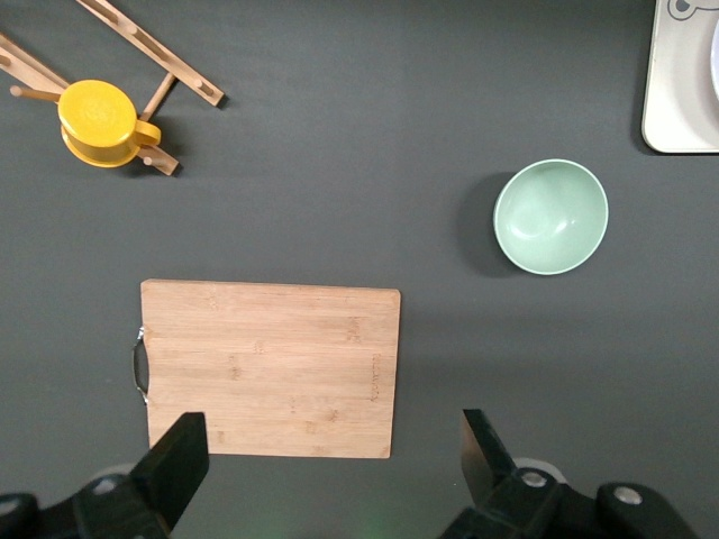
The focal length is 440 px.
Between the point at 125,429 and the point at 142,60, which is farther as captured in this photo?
the point at 125,429

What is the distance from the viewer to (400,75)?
1.729 feet

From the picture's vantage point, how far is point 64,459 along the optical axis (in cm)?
60.7

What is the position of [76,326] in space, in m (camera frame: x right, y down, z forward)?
(-0.379, 0.069, 0.573)

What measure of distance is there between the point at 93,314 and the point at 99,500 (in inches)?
21.86

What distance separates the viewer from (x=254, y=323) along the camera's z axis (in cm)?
56.6

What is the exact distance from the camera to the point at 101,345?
1.897 ft

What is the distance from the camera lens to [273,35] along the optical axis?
0.515 m

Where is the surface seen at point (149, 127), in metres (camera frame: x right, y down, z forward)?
(-0.229, -0.158, 0.465)

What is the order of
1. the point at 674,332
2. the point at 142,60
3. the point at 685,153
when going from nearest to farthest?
the point at 142,60 → the point at 685,153 → the point at 674,332

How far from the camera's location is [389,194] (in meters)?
0.553

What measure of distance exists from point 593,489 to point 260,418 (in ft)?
1.634

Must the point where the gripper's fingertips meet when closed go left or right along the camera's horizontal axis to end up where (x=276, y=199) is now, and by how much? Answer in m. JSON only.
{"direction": "left", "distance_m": 0.098}

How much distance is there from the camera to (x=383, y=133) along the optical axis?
0.539 metres

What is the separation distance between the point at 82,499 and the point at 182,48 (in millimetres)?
544

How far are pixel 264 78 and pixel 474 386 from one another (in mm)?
486

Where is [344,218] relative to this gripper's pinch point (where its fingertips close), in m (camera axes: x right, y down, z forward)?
(-0.013, -0.134, 0.392)

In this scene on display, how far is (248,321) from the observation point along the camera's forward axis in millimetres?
565

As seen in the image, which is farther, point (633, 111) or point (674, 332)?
point (674, 332)

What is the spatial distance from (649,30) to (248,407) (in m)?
0.695

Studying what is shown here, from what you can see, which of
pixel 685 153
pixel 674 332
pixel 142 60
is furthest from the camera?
pixel 674 332

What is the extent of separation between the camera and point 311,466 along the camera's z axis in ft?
2.028

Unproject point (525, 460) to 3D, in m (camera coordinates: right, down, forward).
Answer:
(0.232, 0.267, 0.618)

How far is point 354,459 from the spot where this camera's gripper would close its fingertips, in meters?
0.497

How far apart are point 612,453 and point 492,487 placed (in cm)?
64.2

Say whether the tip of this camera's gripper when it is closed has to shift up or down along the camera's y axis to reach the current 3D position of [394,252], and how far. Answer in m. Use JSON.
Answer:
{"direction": "up", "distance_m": 0.091}

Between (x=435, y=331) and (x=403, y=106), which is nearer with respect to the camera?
(x=403, y=106)
